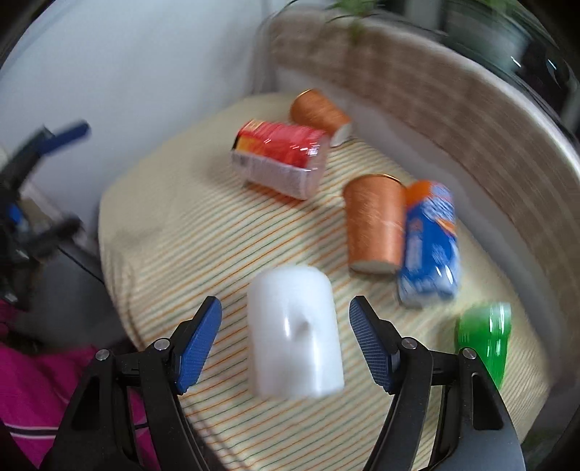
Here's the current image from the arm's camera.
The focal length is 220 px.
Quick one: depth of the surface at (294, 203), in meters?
0.270 m

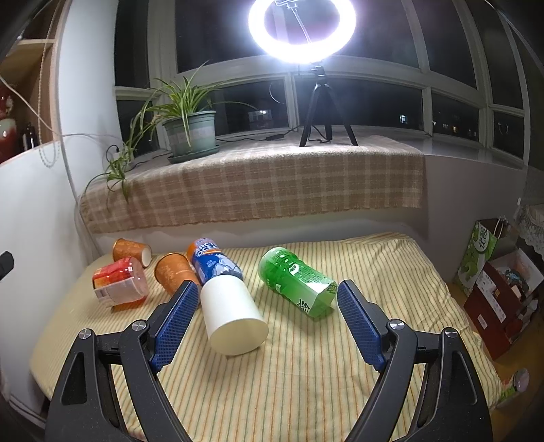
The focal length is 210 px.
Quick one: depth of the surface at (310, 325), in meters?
0.262 m

